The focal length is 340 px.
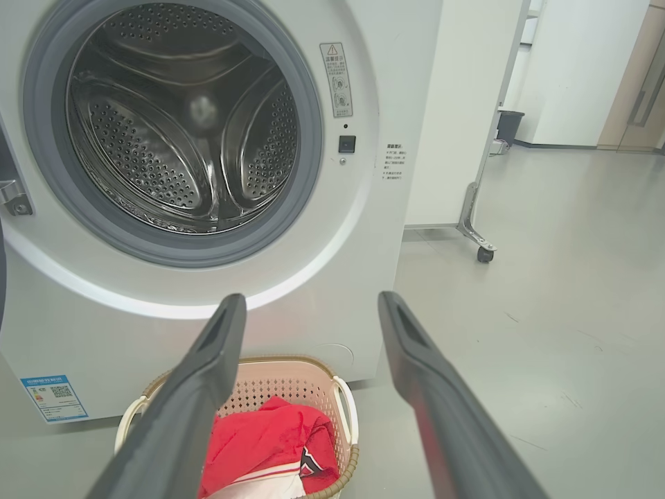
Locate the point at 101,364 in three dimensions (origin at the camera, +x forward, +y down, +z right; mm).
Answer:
(478, 176, -351)

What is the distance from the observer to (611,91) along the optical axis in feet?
9.842

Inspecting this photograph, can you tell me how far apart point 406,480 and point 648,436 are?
19.40 inches

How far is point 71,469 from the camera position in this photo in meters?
0.475

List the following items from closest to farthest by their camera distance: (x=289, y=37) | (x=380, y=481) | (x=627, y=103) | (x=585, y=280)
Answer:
(x=289, y=37) < (x=380, y=481) < (x=585, y=280) < (x=627, y=103)

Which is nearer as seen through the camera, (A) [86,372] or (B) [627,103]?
(A) [86,372]

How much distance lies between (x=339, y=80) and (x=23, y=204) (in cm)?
40.4

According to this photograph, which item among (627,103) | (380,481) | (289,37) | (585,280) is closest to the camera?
(289,37)

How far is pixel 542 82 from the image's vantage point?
287.4cm

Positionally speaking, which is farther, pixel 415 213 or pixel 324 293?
pixel 415 213

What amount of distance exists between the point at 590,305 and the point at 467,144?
2.066 feet

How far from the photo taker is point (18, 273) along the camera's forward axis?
0.394 metres

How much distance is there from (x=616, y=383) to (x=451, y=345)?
35.9cm

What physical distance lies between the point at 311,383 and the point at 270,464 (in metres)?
0.133

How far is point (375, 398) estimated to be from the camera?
0.708 metres

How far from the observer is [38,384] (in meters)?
0.468

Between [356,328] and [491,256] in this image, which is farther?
[491,256]

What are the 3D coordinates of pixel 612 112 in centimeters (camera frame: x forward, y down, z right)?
(309.8, -119.6, 244.6)

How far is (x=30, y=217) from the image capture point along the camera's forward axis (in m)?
0.380

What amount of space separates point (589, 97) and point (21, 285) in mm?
3873

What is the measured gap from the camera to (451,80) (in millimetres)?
1084

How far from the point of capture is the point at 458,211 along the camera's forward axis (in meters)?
1.337

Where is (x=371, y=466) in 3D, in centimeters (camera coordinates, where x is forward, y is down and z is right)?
(57.3, 37.7, 6.9)
